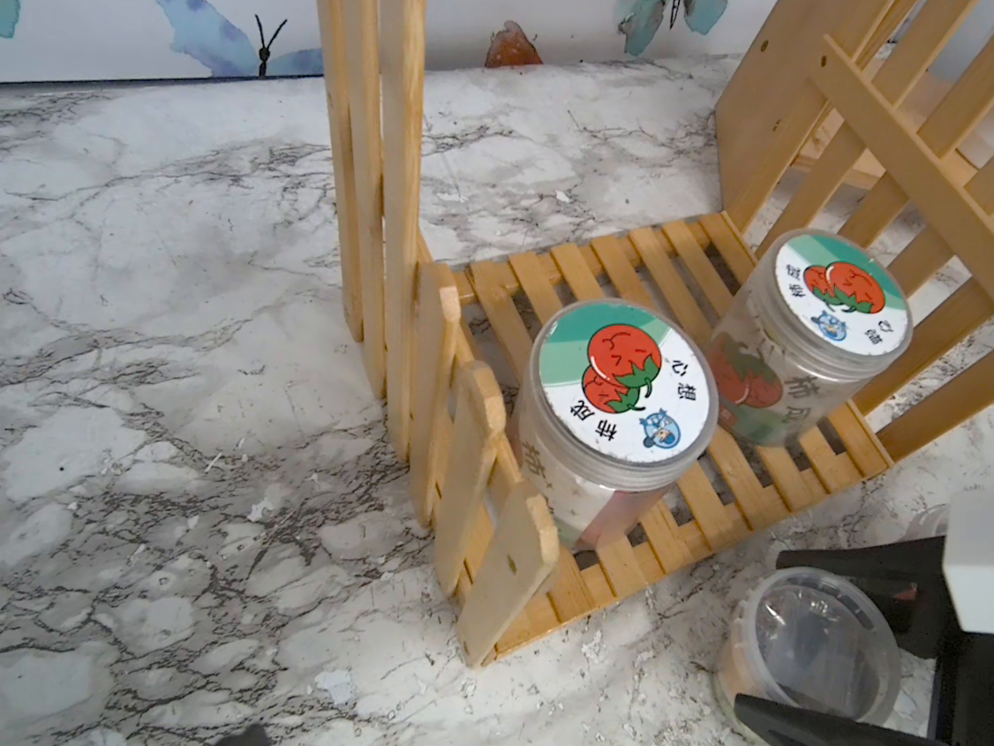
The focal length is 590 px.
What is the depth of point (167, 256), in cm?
34.7
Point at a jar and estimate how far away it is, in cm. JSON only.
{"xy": [616, 413], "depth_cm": 23.9}
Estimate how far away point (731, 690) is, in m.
0.271
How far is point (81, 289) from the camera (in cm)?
32.6
